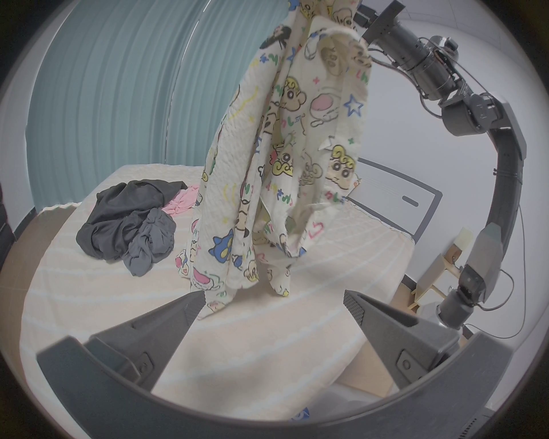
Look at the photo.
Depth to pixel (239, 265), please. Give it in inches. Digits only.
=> 7.2
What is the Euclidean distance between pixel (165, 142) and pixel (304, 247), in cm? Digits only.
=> 156.5
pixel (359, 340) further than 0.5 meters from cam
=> no
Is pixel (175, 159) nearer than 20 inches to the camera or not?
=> no
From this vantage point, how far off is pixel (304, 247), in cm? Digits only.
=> 16.3
